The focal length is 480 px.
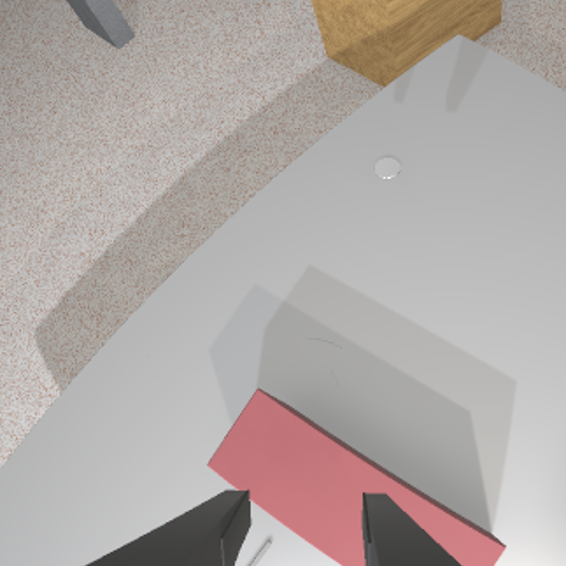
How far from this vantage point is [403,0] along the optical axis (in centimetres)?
99.3

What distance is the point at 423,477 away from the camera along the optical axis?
0.828 feet

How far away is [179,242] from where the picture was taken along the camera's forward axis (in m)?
1.27

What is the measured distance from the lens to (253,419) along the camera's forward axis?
23.8cm

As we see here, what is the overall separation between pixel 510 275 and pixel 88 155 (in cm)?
159.4

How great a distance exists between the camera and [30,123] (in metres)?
1.82

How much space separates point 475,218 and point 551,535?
213 millimetres

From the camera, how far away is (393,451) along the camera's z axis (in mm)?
264

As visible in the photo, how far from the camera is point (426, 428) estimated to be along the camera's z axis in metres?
0.26

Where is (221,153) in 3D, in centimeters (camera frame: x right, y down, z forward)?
(-18.3, -37.6, 135.5)

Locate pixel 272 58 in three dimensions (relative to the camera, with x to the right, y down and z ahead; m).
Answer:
(-0.054, -0.746, 1.481)

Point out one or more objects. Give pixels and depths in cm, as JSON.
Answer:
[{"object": "coin", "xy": [388, 167], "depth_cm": 34.3}, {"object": "block", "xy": [332, 488], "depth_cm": 21.2}]

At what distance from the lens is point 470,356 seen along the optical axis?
27.2 centimetres

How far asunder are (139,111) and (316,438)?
63.06 inches

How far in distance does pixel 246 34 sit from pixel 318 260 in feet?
5.09
